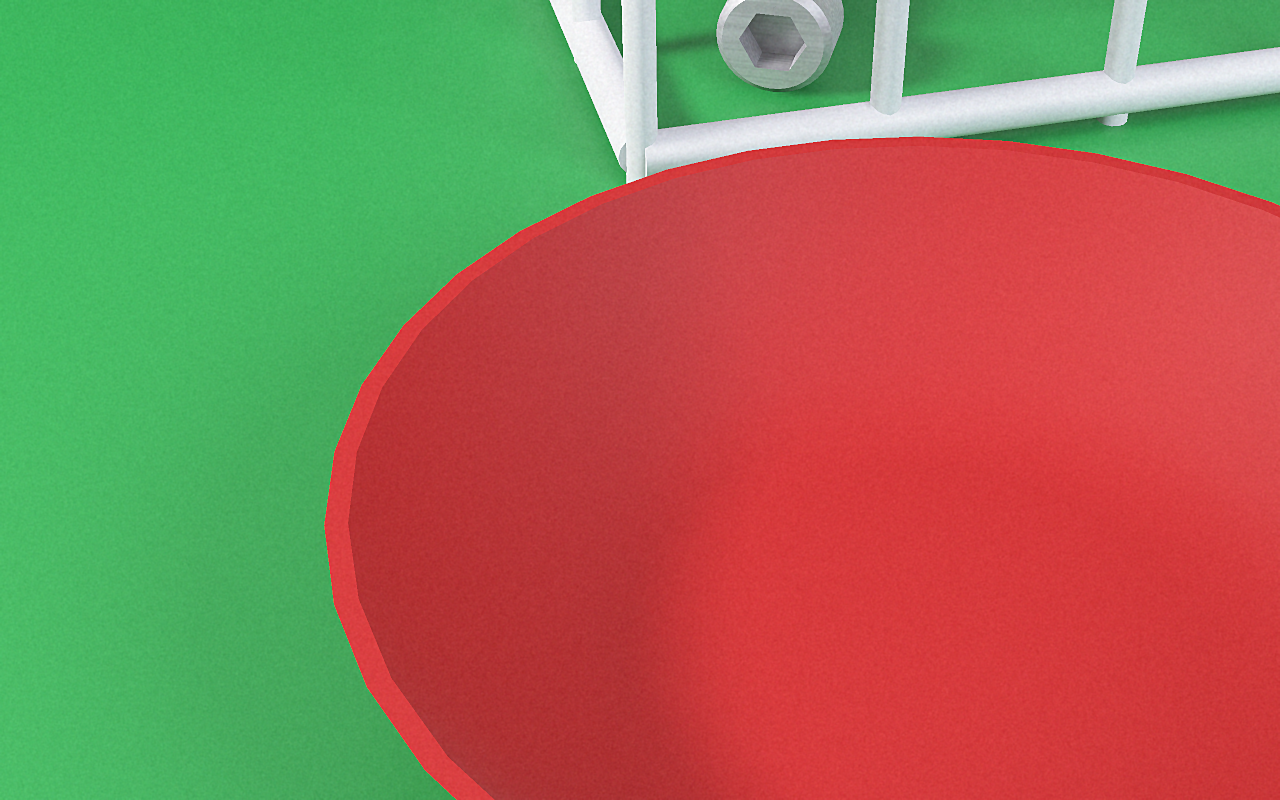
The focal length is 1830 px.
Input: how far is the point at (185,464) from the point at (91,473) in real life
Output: approx. 15mm
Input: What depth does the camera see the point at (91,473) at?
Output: approx. 295mm
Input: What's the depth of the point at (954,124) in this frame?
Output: approx. 364mm
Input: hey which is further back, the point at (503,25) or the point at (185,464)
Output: the point at (503,25)
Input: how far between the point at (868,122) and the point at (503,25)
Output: approx. 99mm
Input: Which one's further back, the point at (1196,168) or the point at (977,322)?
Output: the point at (1196,168)
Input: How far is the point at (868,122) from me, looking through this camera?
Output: approx. 360mm
